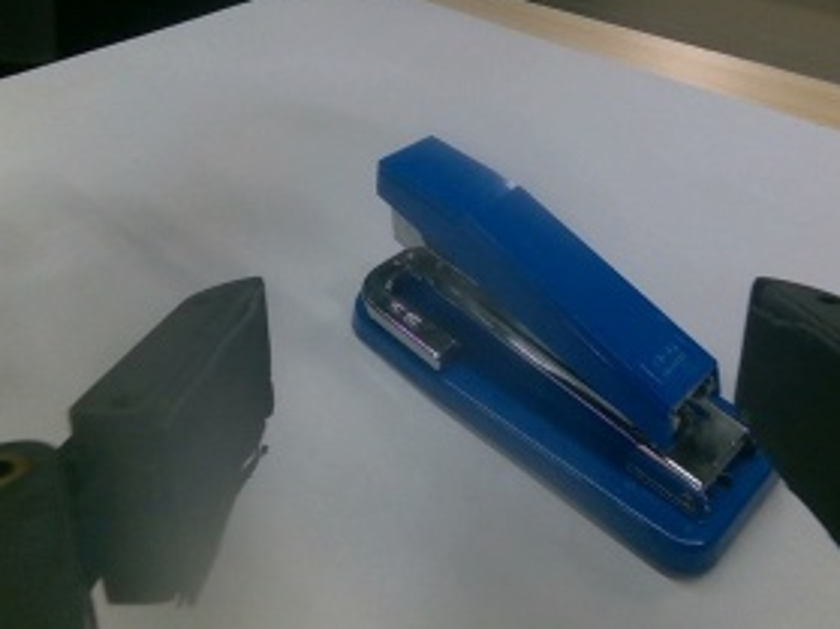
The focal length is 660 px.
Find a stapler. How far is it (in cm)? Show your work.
Position in the image: (501, 311)
Edges: (395, 225), (745, 516)
Span in the image = √((745 − 395)² + (516 − 225)²) = 455 px
Physical span ≈ 12.8 cm
Depth = focal length × physical span ÷ span in the image = 660 × 12.8 ÷ 455 = 18.6 cm
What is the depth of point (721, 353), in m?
0.208
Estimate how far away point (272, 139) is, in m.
0.327
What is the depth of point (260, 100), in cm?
36.1
